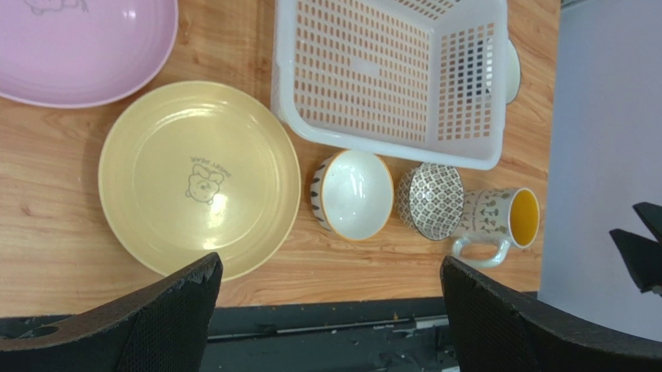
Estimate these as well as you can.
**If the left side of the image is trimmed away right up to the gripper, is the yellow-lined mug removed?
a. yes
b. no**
b. no

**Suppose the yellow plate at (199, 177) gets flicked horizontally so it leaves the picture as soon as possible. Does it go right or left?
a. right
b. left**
b. left

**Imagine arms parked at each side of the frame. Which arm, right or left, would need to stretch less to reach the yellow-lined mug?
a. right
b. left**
a. right

